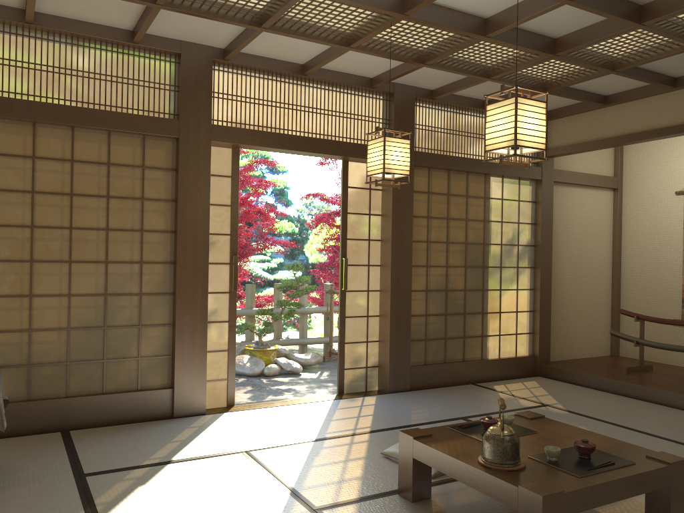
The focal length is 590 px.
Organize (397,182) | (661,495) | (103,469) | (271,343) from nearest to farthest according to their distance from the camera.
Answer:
(661,495) → (103,469) → (397,182) → (271,343)

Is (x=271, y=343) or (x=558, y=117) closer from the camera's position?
(x=558, y=117)

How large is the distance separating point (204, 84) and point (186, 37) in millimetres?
371

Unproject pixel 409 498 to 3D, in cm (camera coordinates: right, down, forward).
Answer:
(36, 129, 316)

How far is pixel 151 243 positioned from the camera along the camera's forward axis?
4684 mm

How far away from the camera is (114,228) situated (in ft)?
14.9

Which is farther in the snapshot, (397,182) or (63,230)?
(397,182)

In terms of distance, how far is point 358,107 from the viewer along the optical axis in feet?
18.4

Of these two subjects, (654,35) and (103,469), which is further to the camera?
(654,35)

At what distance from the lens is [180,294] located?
15.4 ft

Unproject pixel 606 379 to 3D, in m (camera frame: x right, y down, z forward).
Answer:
(2.67, 1.23, 5.97)

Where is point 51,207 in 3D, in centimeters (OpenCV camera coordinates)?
(-213, -36, 433)

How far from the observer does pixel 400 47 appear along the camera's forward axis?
4640 millimetres

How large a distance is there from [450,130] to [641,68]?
1.82m

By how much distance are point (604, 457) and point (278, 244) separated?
242 inches

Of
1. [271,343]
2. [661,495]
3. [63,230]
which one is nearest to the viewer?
[661,495]

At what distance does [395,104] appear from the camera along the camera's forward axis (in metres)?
5.71

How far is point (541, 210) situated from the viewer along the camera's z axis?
22.0 feet

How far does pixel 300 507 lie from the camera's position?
3.06m

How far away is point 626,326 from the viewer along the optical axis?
7.34 meters

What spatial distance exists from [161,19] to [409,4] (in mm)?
1803

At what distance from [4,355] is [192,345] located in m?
1.32

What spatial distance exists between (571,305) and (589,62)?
3221mm
